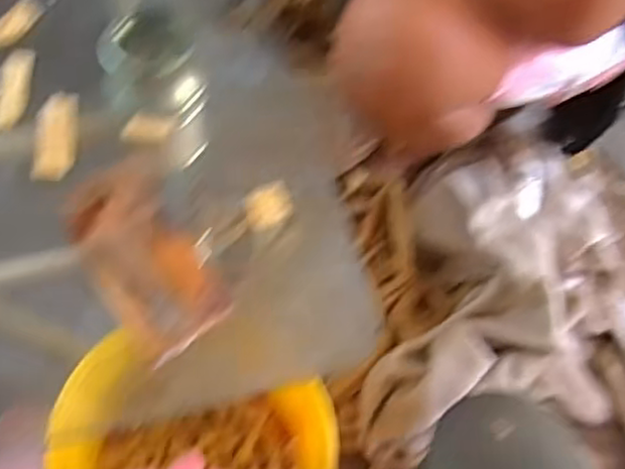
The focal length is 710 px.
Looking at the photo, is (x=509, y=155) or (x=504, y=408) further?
(x=509, y=155)

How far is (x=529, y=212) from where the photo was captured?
2.899 feet

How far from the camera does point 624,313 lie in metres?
0.864

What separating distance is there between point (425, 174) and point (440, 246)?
10.4cm

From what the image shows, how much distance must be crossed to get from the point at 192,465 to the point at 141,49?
365mm

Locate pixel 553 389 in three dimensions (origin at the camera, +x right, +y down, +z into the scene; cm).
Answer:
(27.4, 17.7, 82.9)

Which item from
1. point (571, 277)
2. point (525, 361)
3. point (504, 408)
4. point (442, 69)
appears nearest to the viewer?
point (504, 408)

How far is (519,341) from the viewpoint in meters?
0.778

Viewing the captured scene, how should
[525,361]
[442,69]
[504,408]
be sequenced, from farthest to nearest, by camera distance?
1. [525,361]
2. [442,69]
3. [504,408]

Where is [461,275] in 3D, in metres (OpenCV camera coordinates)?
(0.189, 0.053, 0.926)

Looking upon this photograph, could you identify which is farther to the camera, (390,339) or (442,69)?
(390,339)

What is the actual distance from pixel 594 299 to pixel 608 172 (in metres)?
0.305

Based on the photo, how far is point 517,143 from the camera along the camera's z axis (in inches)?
37.30

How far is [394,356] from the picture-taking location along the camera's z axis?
0.811m

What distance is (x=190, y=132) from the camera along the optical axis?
26.03 inches

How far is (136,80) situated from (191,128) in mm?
91

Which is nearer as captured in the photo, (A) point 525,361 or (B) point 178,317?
(B) point 178,317

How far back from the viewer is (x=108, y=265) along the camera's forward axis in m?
0.446

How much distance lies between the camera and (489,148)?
3.122 feet

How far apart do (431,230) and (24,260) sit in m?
0.511

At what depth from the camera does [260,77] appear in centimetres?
89.5

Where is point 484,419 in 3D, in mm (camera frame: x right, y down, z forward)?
(103, 112, 437)

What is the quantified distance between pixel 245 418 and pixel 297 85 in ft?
1.352
